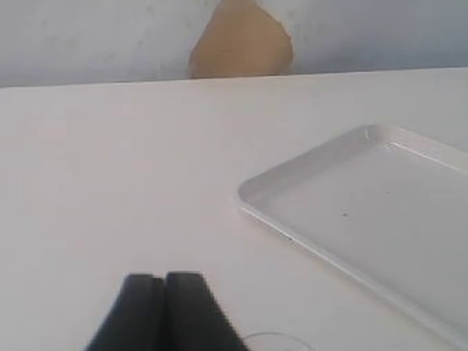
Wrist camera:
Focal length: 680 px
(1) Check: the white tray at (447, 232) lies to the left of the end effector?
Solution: No.
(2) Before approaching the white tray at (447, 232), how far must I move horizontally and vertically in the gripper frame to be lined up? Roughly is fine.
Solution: 194 mm right; 151 mm down.
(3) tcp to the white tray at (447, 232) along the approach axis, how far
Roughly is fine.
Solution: About 300 mm.
